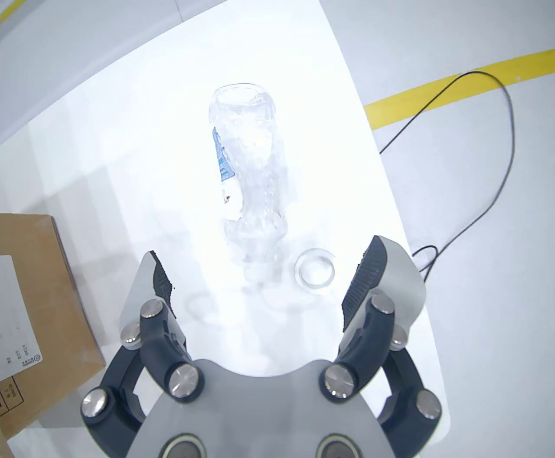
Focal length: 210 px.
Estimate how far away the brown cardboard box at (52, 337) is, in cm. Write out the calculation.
Real span ≈ 23.3 cm
Endpoints: (52, 218), (52, 406)
Apparent span = 406 - 218 = 188 px
Depth = focal length · real span / apparent span = 210 · 23.3 / 188 = 26.0 cm
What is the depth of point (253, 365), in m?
0.259
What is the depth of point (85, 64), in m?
0.934
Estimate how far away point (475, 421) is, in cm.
76.1
